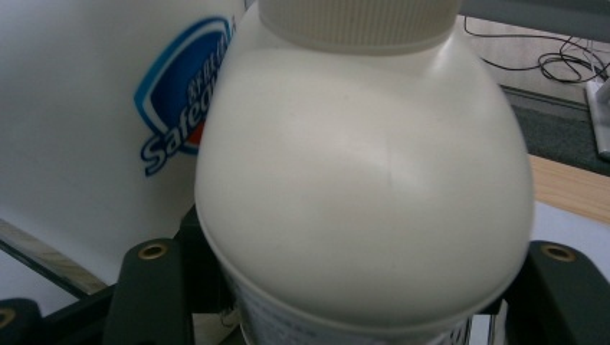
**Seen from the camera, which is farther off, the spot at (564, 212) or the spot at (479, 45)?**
spot at (479, 45)

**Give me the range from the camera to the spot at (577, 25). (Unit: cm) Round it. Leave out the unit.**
123

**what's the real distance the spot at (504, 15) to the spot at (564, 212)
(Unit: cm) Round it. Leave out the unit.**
141

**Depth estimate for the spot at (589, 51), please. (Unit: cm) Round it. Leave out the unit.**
164

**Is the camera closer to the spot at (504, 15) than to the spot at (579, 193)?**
Nope

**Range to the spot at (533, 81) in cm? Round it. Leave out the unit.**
149

